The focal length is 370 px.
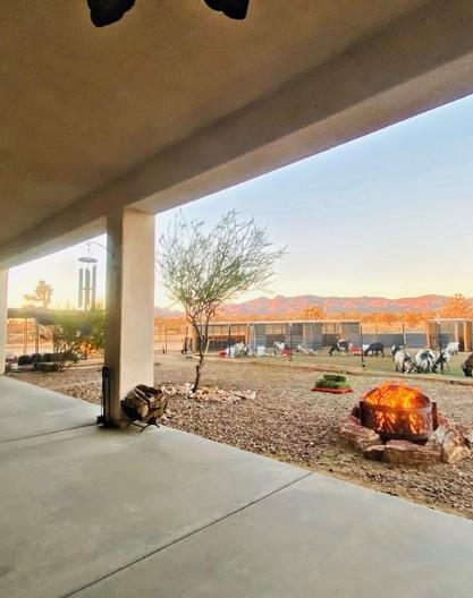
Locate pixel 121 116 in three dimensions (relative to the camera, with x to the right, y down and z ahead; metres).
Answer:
(-0.82, -1.34, 2.64)

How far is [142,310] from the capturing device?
12.9 feet

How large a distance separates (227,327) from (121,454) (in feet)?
16.7

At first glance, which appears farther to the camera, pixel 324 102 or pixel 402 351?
pixel 402 351

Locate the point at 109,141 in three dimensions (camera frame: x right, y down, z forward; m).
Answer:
(-1.04, -1.31, 3.02)

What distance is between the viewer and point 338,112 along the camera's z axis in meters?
2.01

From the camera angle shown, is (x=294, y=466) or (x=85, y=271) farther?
(x=85, y=271)

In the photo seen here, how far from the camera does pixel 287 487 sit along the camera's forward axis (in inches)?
92.3

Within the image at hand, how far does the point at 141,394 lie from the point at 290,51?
122 inches

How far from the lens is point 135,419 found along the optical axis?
3669mm

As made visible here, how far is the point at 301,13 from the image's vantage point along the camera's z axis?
66.1 inches

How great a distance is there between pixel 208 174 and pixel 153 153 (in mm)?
704

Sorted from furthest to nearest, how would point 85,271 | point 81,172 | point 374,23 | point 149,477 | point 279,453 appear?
point 85,271
point 81,172
point 279,453
point 149,477
point 374,23

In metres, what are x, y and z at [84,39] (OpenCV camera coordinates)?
(-0.80, -1.38, 1.89)

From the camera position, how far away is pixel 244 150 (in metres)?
2.55

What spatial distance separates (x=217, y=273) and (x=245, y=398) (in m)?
1.90

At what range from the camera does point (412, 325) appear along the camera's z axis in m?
5.46

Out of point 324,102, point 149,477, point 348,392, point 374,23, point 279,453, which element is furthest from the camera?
point 348,392

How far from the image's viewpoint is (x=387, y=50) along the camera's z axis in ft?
5.88

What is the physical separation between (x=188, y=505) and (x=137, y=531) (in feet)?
1.05

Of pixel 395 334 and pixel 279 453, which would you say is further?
pixel 395 334

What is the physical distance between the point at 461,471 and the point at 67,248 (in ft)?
19.5

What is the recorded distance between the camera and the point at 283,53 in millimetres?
1969
